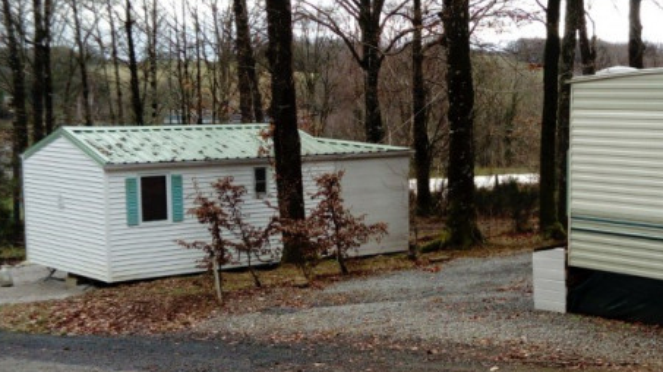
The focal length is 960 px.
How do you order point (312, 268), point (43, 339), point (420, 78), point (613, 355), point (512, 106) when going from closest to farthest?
1. point (613, 355)
2. point (43, 339)
3. point (312, 268)
4. point (420, 78)
5. point (512, 106)

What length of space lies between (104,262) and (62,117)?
1953 cm

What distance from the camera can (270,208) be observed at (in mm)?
18552

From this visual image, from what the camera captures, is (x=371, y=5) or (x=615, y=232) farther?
(x=371, y=5)

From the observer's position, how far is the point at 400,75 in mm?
30166

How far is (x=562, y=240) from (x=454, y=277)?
3.43 metres

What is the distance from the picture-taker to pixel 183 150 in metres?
18.1

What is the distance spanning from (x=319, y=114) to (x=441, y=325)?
23164 millimetres

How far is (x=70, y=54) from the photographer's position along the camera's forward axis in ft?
115

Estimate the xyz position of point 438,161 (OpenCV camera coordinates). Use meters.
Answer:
(3.62, -0.82, 32.39)

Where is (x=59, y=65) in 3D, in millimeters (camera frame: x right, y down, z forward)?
(-9698, -4320, 36755)

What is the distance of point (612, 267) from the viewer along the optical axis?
1029 cm

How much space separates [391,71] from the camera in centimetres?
3010

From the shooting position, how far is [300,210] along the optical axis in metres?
17.0

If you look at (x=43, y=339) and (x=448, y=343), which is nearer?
(x=448, y=343)

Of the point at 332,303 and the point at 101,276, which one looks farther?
the point at 101,276

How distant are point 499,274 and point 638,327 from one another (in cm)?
483

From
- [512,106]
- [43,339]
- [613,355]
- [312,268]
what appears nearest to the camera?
[613,355]

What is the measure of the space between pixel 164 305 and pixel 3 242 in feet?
63.9

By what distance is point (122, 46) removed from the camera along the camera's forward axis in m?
33.9

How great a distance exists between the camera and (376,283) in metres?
14.4

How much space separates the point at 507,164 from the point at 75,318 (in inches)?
951

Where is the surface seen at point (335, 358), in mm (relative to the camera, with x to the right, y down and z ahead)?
(47, 1660, 9300)
